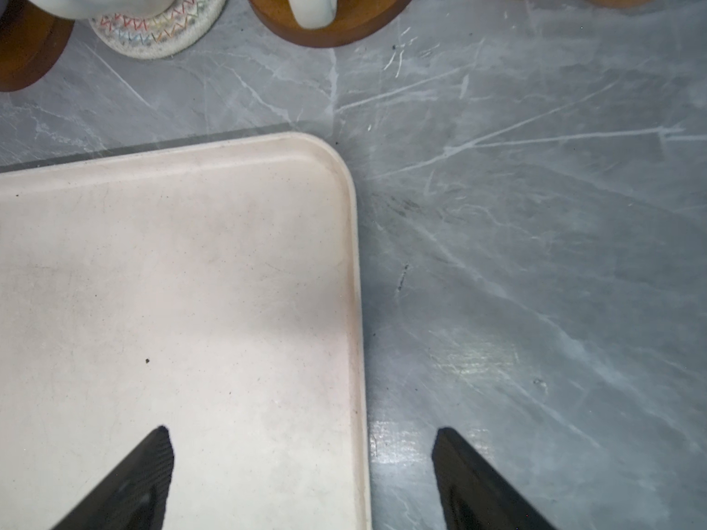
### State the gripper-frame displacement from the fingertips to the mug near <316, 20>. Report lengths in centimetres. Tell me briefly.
Estimate: 0.6 centimeters right, 11.4 centimeters up and 9.0 centimeters forward.

